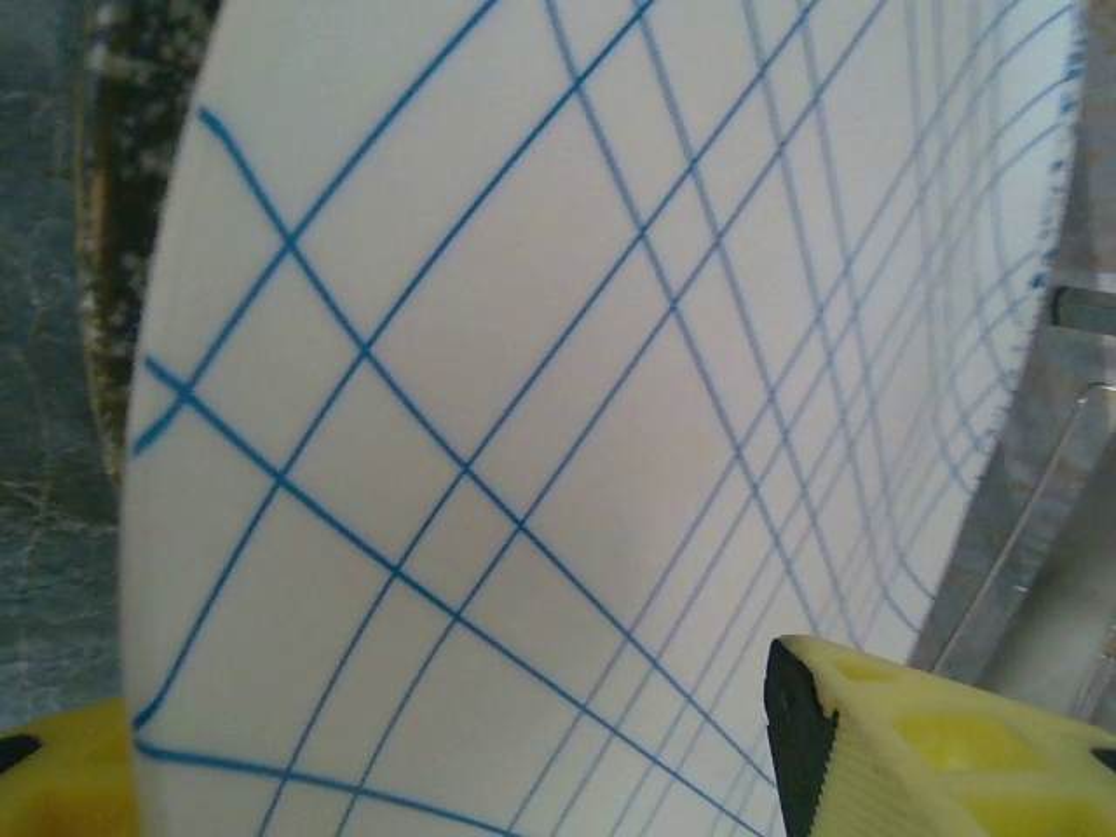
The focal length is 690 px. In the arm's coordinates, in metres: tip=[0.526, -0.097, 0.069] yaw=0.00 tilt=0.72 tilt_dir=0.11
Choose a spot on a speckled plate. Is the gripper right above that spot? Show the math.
Speckled plate: pixel (122, 105)
Where the gripper would land: (474, 606)
Offset right in the image ≈ -0.033 m
Offset up in the image ≈ 0.072 m
Image right, in the arm's axes = (cos(yaw), sin(yaw)) = (cos(0.00), sin(0.00)) = (1.000, 0.000)
Image up, in the arm's axes = (-sin(yaw), cos(yaw)) = (0.000, 1.000)
Move = offset right * image right + offset up * image up = -0.033 * (1.000, 0.000) + 0.072 * (0.000, 1.000) = (-0.033, 0.072) m
New position = tip + move = (0.526, -0.097) + (-0.033, 0.072) = (0.493, -0.025) m
Distance to move = sqrt((-0.033)^2 + 0.072^2) = 0.079 m
Lined up (within 0.02 m)? 0.079 >= 0.02, so no
